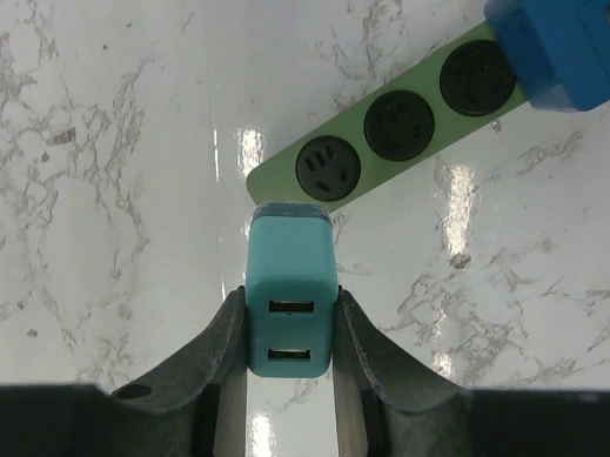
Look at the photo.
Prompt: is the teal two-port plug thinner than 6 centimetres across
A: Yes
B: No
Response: A

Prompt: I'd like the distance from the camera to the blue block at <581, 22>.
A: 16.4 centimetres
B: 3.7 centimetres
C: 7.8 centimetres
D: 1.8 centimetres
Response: A

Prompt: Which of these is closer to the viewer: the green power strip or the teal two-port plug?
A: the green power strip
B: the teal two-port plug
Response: B

